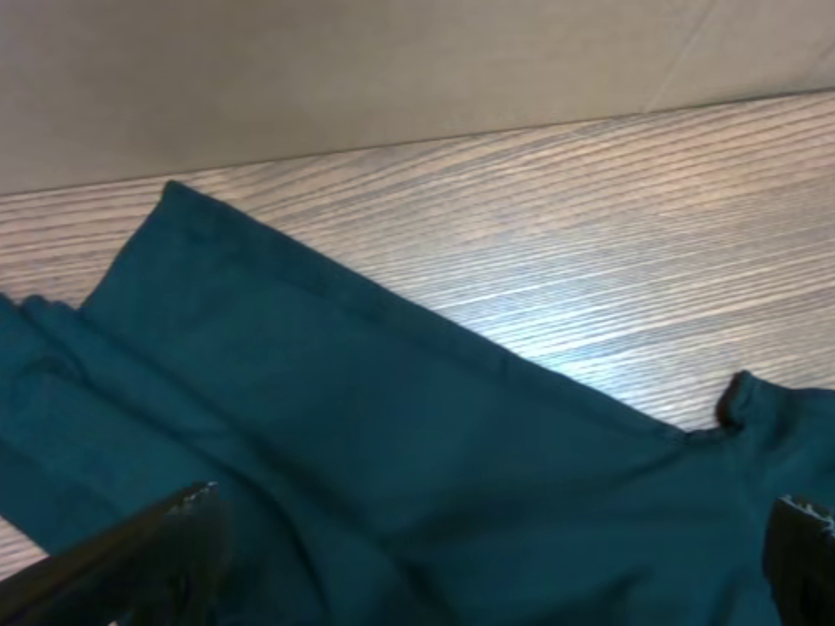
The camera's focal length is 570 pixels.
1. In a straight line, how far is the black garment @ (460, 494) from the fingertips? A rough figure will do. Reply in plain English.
The separation between the fingertips and the black garment @ (460, 494) measures 24 cm.
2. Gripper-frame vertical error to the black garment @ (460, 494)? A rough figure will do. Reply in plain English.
The gripper's vertical error to the black garment @ (460, 494), expressed in its own frame, is 16 cm down.
